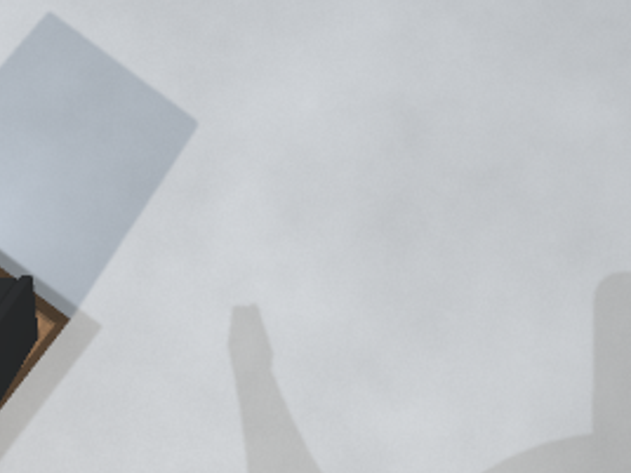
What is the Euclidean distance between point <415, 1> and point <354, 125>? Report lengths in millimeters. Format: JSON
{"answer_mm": 46}
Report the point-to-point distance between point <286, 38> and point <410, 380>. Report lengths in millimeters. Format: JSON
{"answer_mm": 111}
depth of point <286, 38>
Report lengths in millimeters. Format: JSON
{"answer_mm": 283}
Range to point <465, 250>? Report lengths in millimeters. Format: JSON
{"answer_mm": 286}
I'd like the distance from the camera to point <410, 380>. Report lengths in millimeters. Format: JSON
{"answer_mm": 282}
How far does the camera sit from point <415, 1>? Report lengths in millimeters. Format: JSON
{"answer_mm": 288}
